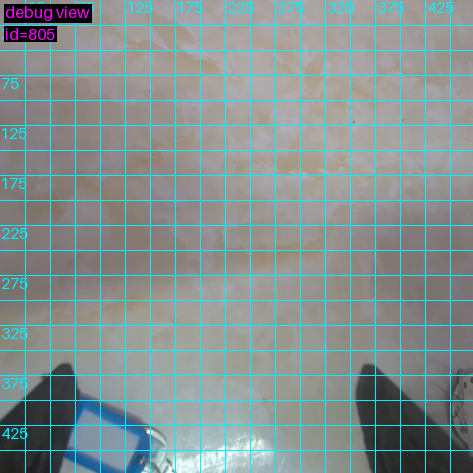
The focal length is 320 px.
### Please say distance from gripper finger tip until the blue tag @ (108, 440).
Around 3.5 inches

